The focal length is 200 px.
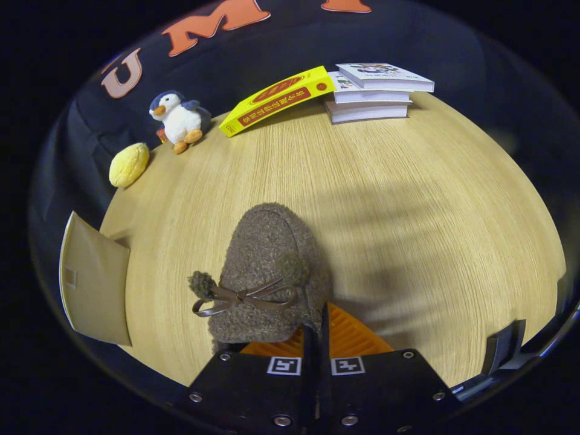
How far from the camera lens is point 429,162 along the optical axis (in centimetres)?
21.1

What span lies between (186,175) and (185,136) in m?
0.172

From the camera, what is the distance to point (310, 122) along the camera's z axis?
334 millimetres

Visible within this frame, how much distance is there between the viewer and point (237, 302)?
0.387ft

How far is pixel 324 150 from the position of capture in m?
0.278

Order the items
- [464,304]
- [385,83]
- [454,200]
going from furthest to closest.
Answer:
[385,83], [454,200], [464,304]

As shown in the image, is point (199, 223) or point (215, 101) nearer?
point (199, 223)

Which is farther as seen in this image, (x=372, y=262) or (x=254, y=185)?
(x=254, y=185)

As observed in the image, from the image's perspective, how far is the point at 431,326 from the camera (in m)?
0.122

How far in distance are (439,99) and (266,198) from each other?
51.0cm

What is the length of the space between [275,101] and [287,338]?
15.78 inches

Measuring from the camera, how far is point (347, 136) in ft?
0.926

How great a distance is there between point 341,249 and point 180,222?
0.262 meters

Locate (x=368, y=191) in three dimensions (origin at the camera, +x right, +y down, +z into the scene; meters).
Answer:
(0.091, -0.035, 0.218)

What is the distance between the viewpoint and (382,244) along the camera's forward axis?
18.2cm

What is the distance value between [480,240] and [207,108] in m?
0.836

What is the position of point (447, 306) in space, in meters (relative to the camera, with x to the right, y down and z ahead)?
(0.148, 0.097, 0.126)

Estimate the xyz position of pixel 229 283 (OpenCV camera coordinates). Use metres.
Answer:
(-0.047, 0.055, 0.136)

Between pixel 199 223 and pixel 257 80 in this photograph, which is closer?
pixel 199 223

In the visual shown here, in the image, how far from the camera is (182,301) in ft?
0.721

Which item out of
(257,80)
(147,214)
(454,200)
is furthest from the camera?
(257,80)

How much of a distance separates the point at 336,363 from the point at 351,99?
0.385m

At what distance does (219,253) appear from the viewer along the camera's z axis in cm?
24.0
